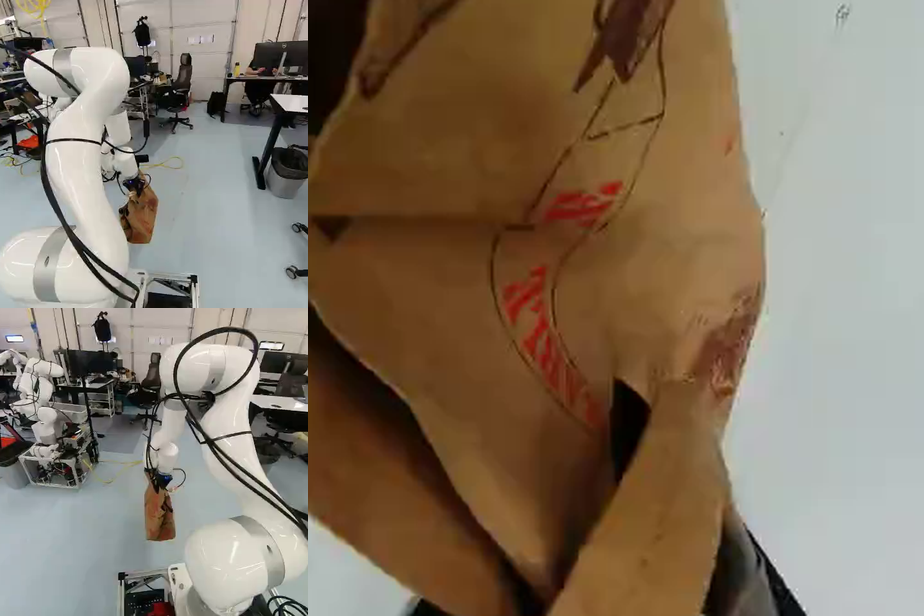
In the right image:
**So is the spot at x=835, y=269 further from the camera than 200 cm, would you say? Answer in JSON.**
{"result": false}

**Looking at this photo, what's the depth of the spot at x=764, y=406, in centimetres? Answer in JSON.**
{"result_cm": 69.8}

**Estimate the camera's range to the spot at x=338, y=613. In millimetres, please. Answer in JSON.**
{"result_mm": 710}

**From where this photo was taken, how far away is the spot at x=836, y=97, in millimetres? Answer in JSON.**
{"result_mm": 664}

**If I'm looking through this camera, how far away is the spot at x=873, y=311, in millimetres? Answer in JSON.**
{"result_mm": 687}

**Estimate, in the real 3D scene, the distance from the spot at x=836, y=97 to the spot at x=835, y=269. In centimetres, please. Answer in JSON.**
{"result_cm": 25.4}

